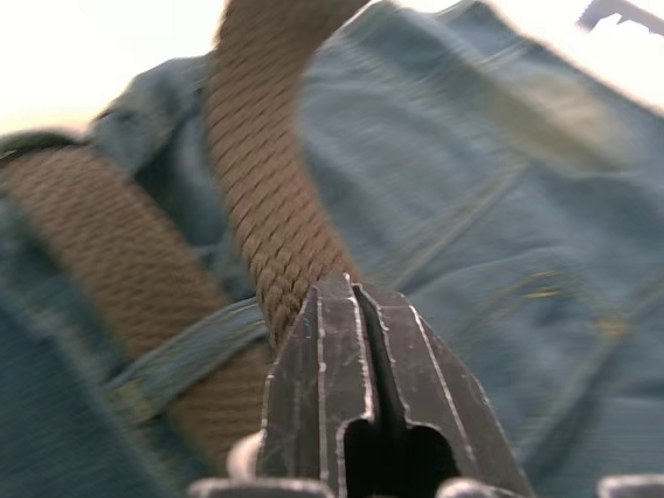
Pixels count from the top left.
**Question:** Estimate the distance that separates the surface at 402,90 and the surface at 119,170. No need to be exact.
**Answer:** 20 cm.

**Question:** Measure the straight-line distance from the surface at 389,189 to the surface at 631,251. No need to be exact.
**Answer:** 13 cm.

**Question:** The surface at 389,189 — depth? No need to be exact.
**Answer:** 23 cm.

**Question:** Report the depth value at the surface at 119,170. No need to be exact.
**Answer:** 15 cm.

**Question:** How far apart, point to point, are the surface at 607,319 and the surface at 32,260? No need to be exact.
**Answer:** 22 cm.

